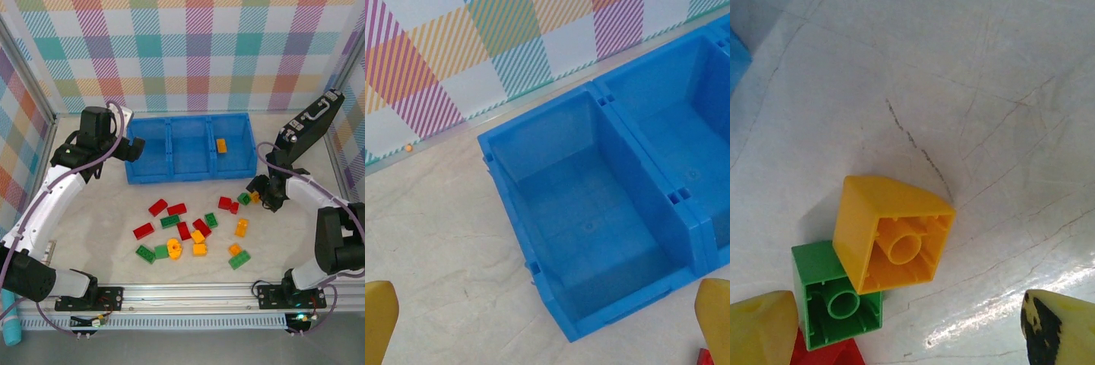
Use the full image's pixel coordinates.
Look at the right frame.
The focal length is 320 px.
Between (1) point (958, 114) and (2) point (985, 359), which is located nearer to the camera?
(1) point (958, 114)

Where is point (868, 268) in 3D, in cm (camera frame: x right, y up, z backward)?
(-1.6, -3.1, -11.3)

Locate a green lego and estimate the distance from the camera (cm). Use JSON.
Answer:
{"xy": [838, 295], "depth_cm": 12.3}

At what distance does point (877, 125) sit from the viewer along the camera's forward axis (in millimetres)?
121

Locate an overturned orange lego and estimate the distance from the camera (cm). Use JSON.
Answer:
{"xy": [891, 234], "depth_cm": 10.6}

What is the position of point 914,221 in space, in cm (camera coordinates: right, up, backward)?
(0.1, -1.4, -11.4)

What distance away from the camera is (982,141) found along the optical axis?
11.2 cm

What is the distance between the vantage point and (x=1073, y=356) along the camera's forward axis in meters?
0.067

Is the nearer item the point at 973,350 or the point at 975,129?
the point at 975,129

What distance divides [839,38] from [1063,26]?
74mm

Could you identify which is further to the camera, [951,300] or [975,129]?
[951,300]

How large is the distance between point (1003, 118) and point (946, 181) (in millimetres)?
30

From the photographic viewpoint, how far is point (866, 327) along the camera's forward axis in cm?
13.2

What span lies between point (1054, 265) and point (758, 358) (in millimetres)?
98

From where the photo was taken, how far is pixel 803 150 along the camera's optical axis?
13.3 centimetres

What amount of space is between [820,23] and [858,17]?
0.051 ft

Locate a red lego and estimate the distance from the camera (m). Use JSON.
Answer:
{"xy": [822, 363], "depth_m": 0.144}

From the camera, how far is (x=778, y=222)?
0.149 m

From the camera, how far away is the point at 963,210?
0.121 metres

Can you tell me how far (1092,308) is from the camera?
7.7 centimetres
